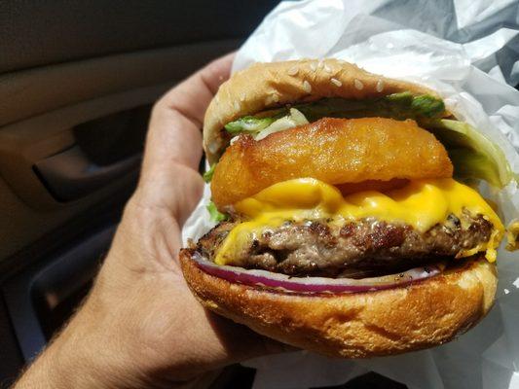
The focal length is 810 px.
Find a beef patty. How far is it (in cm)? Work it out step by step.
Position in the image: (349, 247)
Edge pixels: (203, 253), (489, 238)
Size in pixels = √((489 − 203)² + (253 − 238)²) = 286 px
Physical size ≈ 10.2 cm
Depth = focal length × physical size / size in pixels = 810 × 10.2 / 286 = 28.9 cm
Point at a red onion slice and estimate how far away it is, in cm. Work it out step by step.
Position in the image: (315, 282)
Edge pixels: (198, 265), (437, 274)
Size in pixels = √((437 − 198)² + (274 − 265)²) = 239 px
Physical size ≈ 8.4 cm
Depth = focal length × physical size / size in pixels = 810 × 8.4 / 239 = 28.5 cm
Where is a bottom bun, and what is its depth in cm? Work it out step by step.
Position in the image: (355, 311)
Edge pixels: (195, 294), (487, 311)
Size in pixels = √((487 − 195)² + (311 − 294)²) = 292 px
Physical size ≈ 10.1 cm
Depth = focal length × physical size / size in pixels = 810 × 10.1 / 292 = 28.0 cm
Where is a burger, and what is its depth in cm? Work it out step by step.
Position in the image: (344, 211)
Edge pixels: (203, 132), (493, 296)
Size in pixels = √((493 − 203)² + (296 − 132)²) = 333 px
Physical size ≈ 12.0 cm
Depth = focal length × physical size / size in pixels = 810 × 12.0 / 333 = 29.2 cm
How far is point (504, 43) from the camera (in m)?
0.35
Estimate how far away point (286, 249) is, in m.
0.29
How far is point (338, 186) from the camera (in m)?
0.29
